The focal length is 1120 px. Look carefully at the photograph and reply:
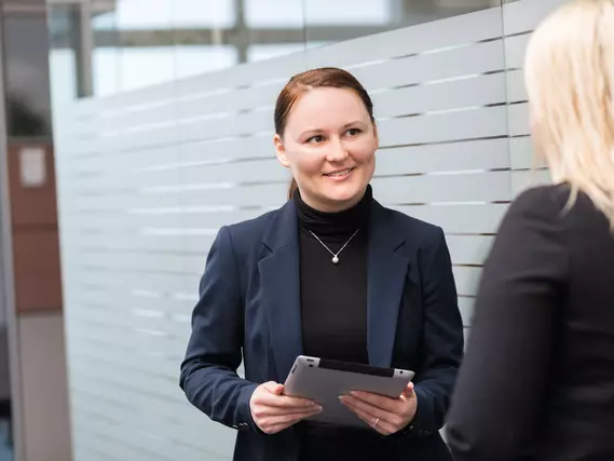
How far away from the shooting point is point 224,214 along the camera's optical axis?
15.5 ft

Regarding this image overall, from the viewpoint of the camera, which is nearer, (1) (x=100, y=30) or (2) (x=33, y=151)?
(1) (x=100, y=30)

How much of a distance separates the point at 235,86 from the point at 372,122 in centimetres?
214

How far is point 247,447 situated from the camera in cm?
248

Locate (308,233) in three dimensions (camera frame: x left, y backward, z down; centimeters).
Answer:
(0, -250, 1)

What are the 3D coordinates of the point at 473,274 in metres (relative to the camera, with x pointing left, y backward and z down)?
(-0.52, -3.49, 0.14)

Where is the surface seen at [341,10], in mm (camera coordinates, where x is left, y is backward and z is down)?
(-124, -4013, -792)

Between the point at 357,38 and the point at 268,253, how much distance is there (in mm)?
1634

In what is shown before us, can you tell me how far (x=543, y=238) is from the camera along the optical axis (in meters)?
1.44

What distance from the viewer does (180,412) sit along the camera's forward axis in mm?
5138

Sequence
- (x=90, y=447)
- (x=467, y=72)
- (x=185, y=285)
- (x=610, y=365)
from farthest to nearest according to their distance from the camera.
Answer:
(x=90, y=447)
(x=185, y=285)
(x=467, y=72)
(x=610, y=365)

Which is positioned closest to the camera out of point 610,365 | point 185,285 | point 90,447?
point 610,365

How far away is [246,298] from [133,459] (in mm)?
3405

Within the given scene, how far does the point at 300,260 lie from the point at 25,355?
4769 millimetres

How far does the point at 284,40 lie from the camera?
14.2ft

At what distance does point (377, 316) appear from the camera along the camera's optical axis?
7.76ft

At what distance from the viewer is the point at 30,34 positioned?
268 inches

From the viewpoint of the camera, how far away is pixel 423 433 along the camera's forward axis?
2.37 meters

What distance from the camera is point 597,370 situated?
144 cm

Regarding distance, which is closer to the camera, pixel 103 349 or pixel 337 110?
pixel 337 110

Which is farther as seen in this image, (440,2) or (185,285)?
(185,285)

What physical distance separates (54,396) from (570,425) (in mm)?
5800

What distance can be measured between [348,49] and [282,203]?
713 mm
